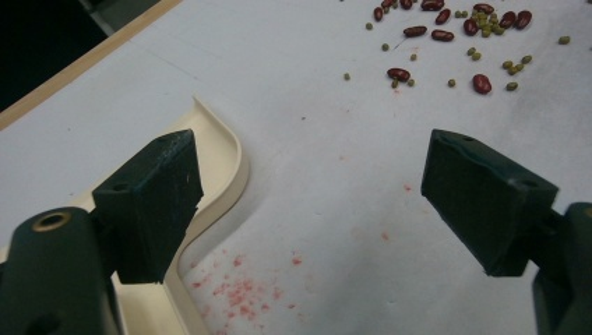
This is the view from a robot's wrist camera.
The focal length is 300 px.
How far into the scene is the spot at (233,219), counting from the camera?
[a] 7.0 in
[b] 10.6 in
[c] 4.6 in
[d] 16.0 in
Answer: a
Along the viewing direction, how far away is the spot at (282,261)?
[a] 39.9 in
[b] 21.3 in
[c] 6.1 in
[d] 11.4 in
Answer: c
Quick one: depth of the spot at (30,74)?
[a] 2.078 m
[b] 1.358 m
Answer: b
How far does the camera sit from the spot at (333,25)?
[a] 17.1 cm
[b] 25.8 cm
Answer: b
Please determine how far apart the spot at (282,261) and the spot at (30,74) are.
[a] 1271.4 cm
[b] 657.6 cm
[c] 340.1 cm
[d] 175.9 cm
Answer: d
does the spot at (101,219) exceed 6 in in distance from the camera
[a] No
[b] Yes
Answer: a
